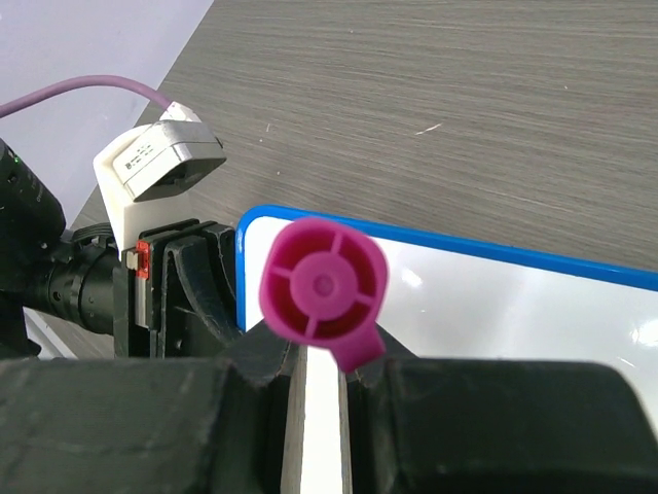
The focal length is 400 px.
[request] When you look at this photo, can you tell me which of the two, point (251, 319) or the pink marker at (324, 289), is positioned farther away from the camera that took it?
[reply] point (251, 319)
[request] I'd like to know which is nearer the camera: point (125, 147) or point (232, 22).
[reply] point (125, 147)
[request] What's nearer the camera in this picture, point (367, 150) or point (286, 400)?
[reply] point (286, 400)
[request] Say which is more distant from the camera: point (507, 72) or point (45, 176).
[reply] point (45, 176)
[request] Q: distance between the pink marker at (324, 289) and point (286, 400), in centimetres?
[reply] 1.9
